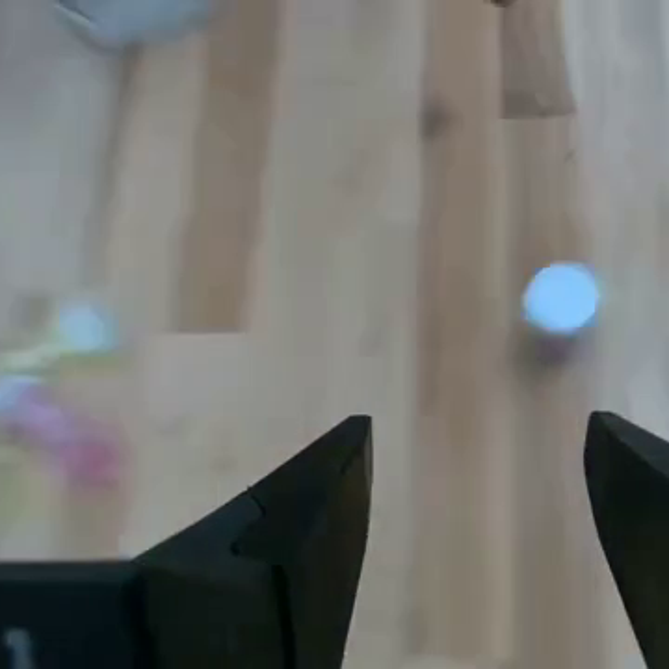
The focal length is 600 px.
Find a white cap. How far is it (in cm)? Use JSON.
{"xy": [562, 288], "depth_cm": 22.3}
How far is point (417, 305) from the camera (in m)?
0.30
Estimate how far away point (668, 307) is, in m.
0.28
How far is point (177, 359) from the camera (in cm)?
30.7
